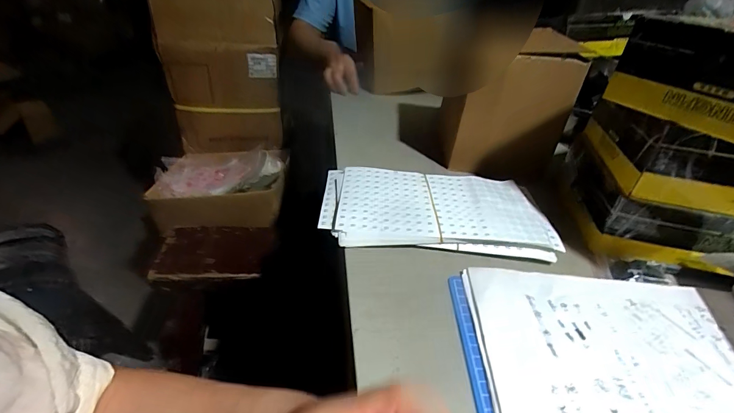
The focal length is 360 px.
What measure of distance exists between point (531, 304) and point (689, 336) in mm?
129

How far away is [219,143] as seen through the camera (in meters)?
1.044

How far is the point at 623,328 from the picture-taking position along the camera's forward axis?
1.024 ft

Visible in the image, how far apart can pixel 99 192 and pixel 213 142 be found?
3.809ft

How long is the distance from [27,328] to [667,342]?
1.570 ft

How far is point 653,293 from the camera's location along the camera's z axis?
0.345m

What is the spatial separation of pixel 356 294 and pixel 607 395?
202 mm

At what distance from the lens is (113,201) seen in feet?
5.862

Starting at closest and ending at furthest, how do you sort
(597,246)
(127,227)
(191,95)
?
1. (597,246)
2. (191,95)
3. (127,227)

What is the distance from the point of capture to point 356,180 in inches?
17.68

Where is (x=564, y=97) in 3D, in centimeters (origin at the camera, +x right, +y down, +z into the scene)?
(24.3, -13.3, 44.6)

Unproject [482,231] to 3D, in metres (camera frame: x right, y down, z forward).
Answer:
(0.121, 0.026, 0.383)

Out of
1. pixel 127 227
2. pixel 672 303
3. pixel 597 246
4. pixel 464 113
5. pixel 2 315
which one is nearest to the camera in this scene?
pixel 2 315

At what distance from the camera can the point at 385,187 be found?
43.1cm

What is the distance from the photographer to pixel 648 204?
355 mm

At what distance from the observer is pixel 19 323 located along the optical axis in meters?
0.237

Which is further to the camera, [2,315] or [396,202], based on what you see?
[396,202]

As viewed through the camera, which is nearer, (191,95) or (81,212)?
(191,95)

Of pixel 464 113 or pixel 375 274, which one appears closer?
pixel 375 274

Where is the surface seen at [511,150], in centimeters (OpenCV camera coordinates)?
(20.4, -8.0, 51.4)

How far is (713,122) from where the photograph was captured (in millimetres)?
289

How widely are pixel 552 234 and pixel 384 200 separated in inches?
7.33

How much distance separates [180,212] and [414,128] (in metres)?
0.579
